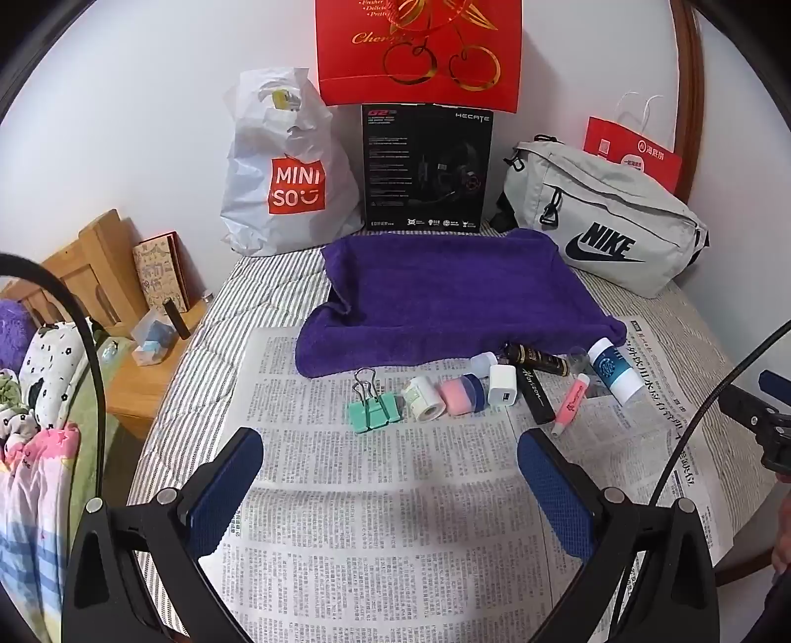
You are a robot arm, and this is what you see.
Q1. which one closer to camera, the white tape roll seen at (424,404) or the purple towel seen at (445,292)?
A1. The white tape roll.

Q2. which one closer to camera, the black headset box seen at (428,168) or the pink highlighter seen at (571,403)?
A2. The pink highlighter.

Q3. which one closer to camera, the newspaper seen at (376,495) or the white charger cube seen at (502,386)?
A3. The newspaper.

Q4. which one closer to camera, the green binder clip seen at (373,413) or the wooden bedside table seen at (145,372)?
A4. The green binder clip.

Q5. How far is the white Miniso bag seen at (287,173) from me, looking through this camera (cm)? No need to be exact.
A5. About 37 centimeters.

